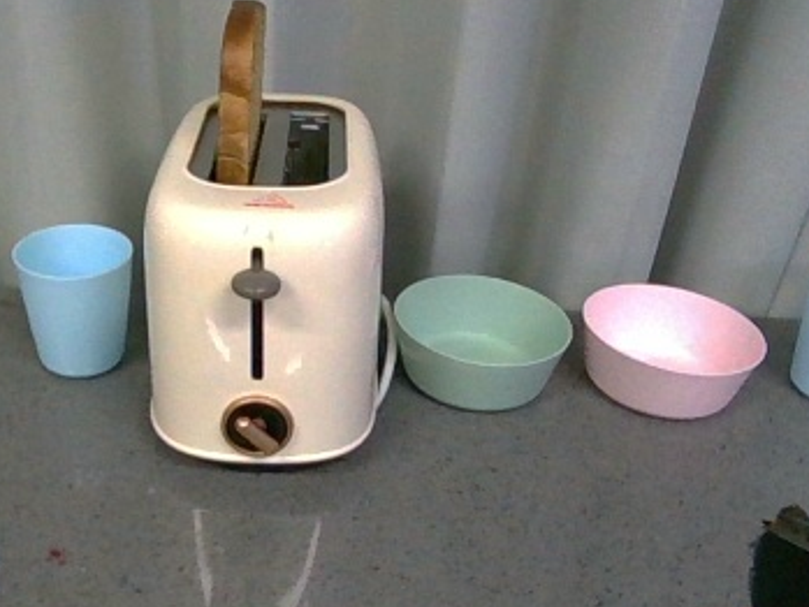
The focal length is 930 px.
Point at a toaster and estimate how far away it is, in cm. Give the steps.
Pixel: (270, 369)
Edge pixels: (148, 285), (382, 274)
Size in the image = sqrt((382 - 148)^2 + (285 - 274)^2) = 234 px
Real size ≈ 12.4 cm
Distance from the camera = focal length * real size / size in the image = 930 * 12.4 / 234 = 49.3 cm
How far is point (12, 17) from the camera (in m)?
0.608
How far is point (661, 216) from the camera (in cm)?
67.7
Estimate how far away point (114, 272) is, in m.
0.586
